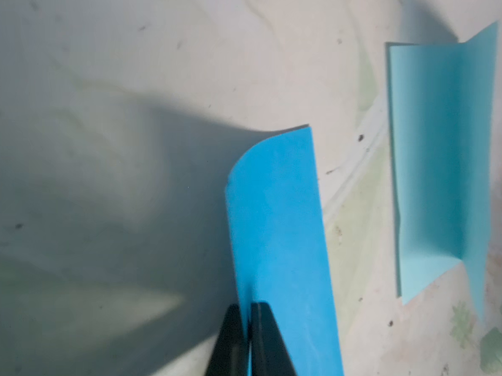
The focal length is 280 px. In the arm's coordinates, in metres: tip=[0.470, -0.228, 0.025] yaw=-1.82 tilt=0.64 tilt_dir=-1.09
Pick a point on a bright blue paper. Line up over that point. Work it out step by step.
Bright blue paper: at (278, 226)
Spot straight below the gripper: (249, 307)
Error right in the picture ~ 0.013 m
Error up in the picture ~ 0.024 m
Picture right, in the arm's axes = (cos(yaw), sin(yaw)) = (cos(-1.82), sin(-1.82)) = (-0.247, -0.969)
Picture up, in the arm's axes = (-sin(yaw), cos(yaw)) = (0.969, -0.247)
Move = error right * picture right + error up * picture up = 0.013 * (-0.247, -0.969) + 0.024 * (0.969, -0.247) = (0.020, -0.019) m
New position = tip + move = (0.470, -0.228) + (0.020, -0.019) = (0.490, -0.247) m
Distance to move = sqrt(0.020**2 + (-0.019)**2) = 0.028 m
Lined up before the move (within 0.02 m)? 0.028 >= 0.02, so no
